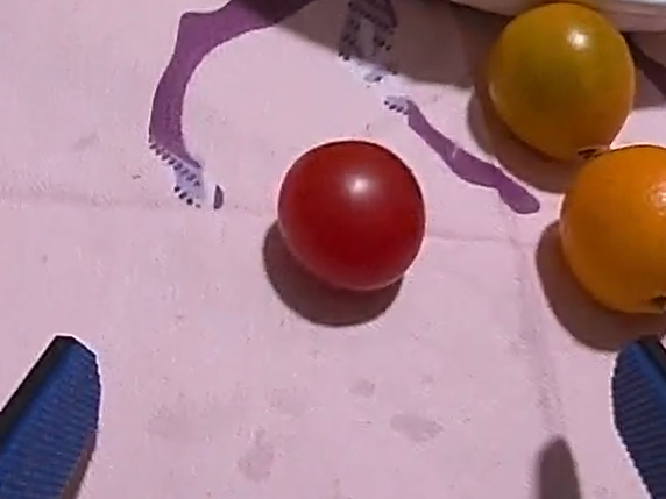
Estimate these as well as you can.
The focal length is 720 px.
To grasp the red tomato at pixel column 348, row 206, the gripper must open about 2.8 centimeters.
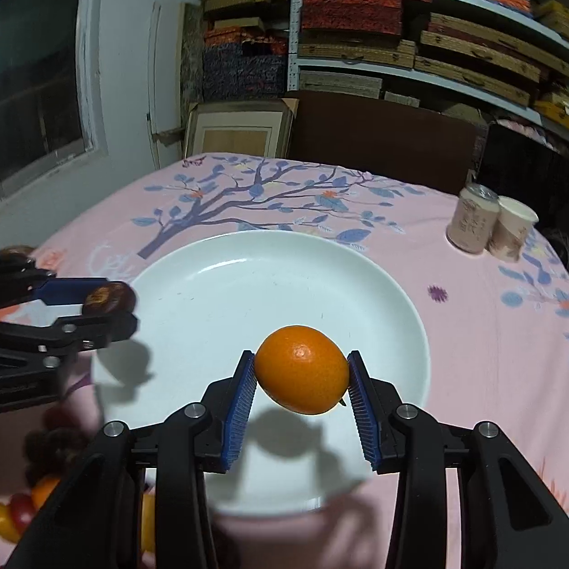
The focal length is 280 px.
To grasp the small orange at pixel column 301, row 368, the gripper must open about 3.8 centimeters.
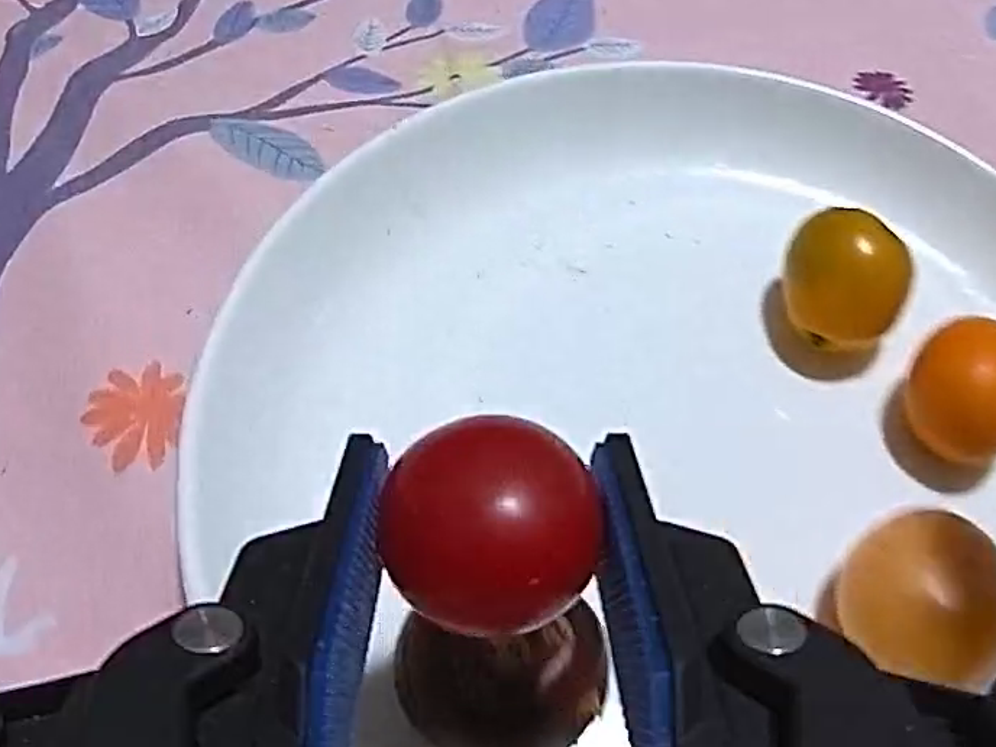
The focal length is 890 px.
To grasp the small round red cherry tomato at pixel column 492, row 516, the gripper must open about 2.7 centimeters.
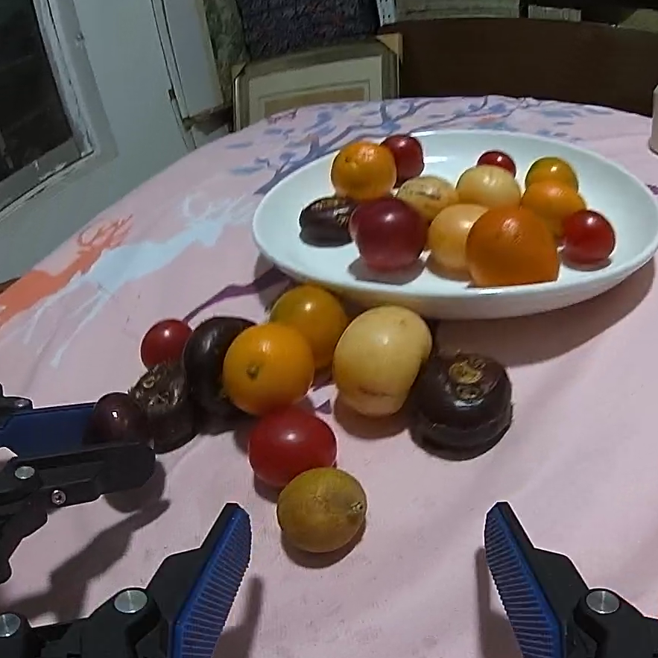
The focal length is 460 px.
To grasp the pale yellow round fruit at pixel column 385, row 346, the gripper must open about 3.1 centimeters.
